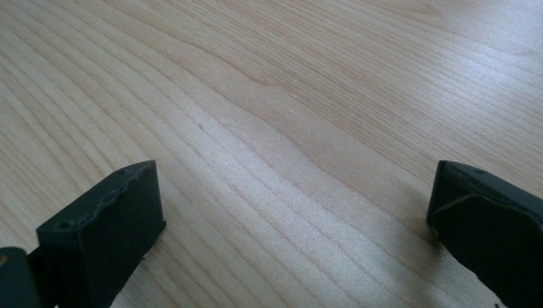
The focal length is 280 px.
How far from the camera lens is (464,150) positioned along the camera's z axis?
114mm

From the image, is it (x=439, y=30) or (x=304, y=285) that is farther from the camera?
(x=439, y=30)

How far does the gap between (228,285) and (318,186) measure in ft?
0.16

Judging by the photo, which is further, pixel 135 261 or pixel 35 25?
pixel 35 25

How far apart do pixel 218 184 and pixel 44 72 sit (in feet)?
0.38

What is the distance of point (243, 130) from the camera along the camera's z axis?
0.400ft

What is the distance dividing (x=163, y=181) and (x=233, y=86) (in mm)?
54

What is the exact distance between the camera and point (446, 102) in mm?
125

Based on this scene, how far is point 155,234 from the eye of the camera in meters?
0.10

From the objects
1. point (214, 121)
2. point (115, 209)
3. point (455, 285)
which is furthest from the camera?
point (214, 121)

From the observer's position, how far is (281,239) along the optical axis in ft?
0.33

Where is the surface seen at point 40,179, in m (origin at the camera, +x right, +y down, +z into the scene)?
(-0.096, 0.011, 0.115)

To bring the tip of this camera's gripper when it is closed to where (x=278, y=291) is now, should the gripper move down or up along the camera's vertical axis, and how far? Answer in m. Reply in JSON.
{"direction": "down", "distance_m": 0.040}

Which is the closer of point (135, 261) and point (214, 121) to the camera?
point (135, 261)

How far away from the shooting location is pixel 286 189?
11.1cm

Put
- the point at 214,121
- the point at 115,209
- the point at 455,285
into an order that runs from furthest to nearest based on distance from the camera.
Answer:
the point at 214,121
the point at 455,285
the point at 115,209

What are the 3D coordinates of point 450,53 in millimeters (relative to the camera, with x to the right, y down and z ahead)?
(89, -50, 138)

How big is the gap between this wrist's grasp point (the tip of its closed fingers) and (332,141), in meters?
0.02

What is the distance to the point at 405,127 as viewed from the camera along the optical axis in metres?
0.12

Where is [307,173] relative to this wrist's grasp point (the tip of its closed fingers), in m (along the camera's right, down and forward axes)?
(0.006, 0.002, 0.001)

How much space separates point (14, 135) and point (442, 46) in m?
0.21

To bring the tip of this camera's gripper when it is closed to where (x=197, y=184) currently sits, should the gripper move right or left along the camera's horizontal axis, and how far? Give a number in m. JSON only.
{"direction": "left", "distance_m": 0.038}

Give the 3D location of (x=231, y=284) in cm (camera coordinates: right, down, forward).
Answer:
(-1.4, 4.5, 9.5)

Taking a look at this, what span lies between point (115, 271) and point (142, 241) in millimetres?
12

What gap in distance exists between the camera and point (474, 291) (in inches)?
3.44

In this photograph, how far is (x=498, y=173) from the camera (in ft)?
0.36
